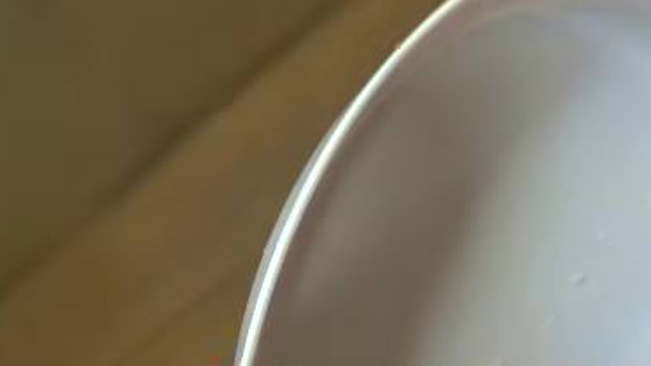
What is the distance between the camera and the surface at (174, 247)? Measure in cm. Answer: ~46 cm.
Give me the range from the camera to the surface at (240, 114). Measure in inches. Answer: ~20 in.
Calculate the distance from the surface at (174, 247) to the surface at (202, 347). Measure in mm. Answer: ~97 mm.
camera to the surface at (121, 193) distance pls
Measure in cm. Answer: ~53 cm.
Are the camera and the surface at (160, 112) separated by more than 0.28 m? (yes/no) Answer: Yes.
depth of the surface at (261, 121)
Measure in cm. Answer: ~48 cm.
